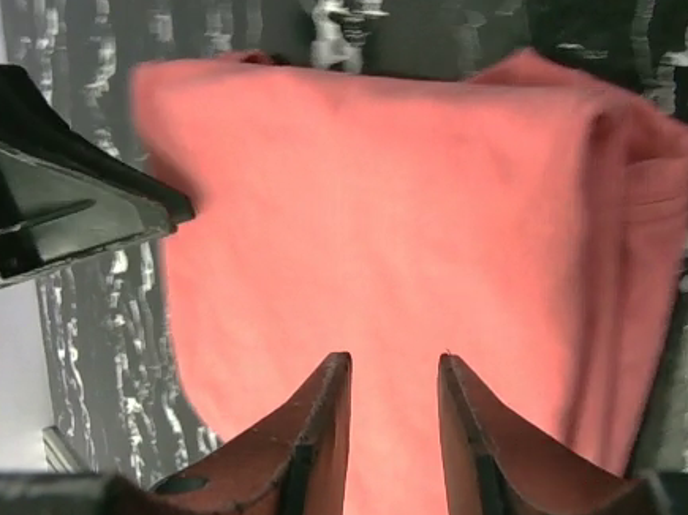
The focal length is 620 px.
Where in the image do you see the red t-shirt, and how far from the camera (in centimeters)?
(394, 215), 21.5 centimeters

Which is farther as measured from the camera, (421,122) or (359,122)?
(359,122)

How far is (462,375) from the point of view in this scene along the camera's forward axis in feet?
0.401

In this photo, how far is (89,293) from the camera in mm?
583

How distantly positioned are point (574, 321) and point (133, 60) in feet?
1.194

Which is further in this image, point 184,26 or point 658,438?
point 184,26

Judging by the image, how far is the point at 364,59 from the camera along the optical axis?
26.5cm

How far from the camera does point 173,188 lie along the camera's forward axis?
31.5 centimetres

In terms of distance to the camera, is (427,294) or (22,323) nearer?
(427,294)

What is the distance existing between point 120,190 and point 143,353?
261 millimetres

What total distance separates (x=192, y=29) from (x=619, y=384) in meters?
0.303

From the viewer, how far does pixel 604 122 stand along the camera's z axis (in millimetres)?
154

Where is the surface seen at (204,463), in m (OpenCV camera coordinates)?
(-0.019, 0.028, 0.085)

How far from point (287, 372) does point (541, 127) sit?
7.23 inches

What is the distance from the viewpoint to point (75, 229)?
0.953ft

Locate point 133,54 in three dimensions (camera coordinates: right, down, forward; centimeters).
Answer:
(-13.8, -13.4, 42.9)

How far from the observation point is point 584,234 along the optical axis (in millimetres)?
158

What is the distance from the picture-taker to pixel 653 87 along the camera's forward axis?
176 millimetres
